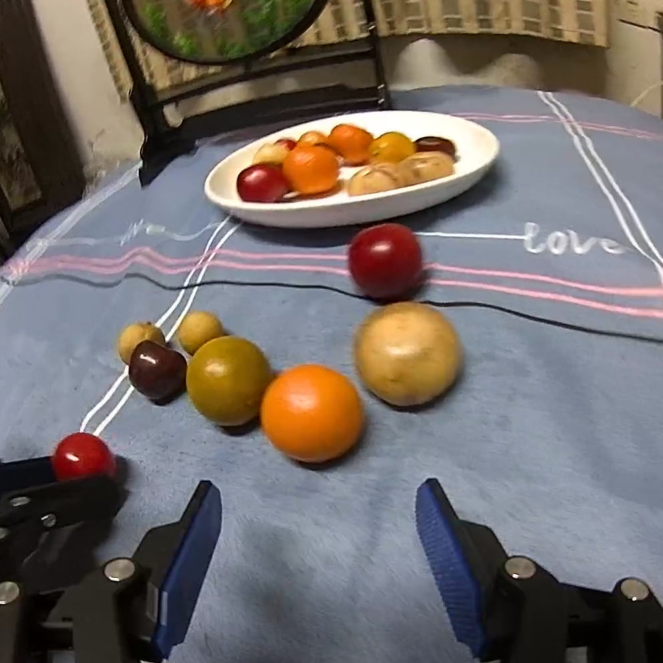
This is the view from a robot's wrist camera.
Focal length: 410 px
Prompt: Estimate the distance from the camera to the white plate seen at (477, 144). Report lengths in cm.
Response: 29.5cm

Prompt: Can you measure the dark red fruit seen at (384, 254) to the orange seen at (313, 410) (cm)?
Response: 9.8cm

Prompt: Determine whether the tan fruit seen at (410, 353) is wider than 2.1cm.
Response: Yes

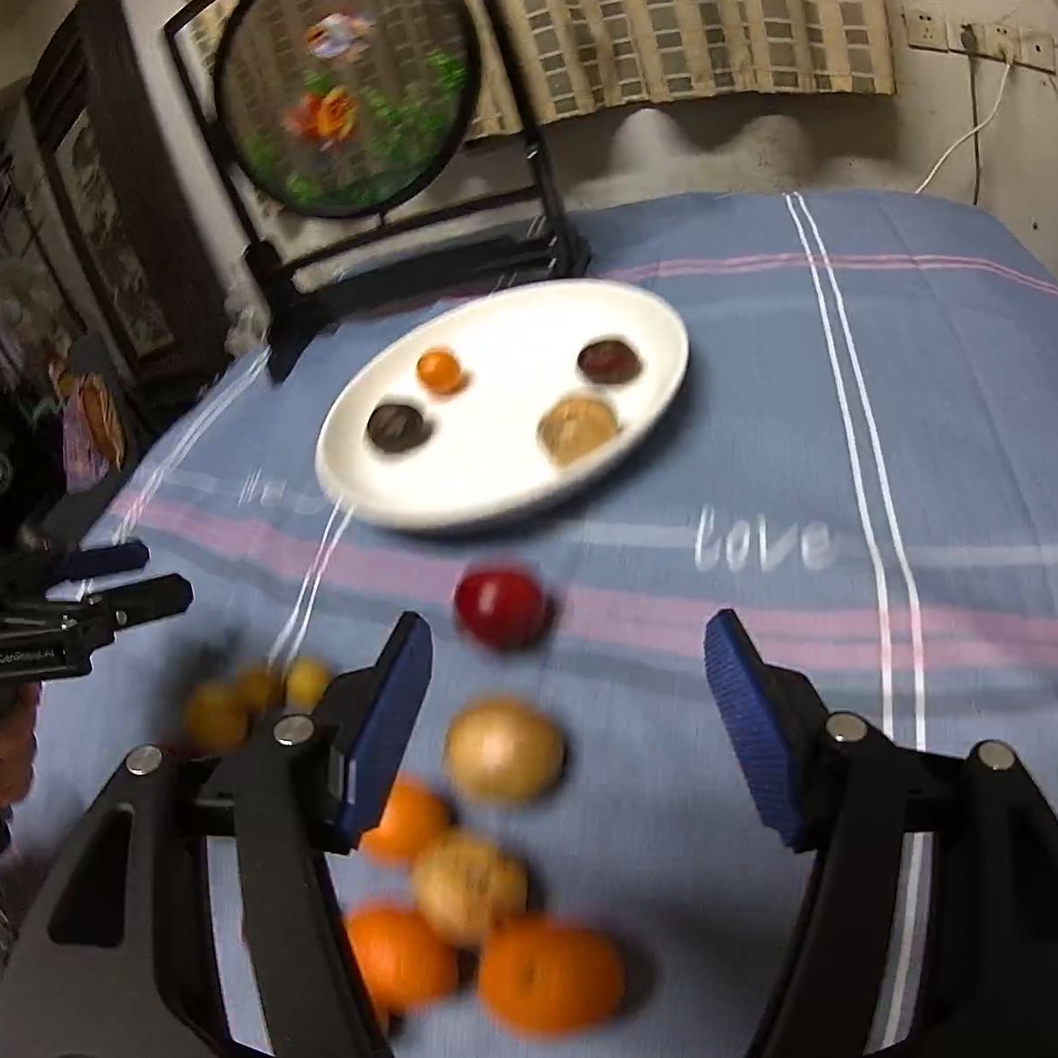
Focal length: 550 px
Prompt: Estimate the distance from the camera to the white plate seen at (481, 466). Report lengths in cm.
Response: 32.9cm

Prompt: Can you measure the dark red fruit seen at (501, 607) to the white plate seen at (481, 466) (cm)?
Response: 12.7cm

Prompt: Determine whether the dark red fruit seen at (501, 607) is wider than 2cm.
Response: Yes

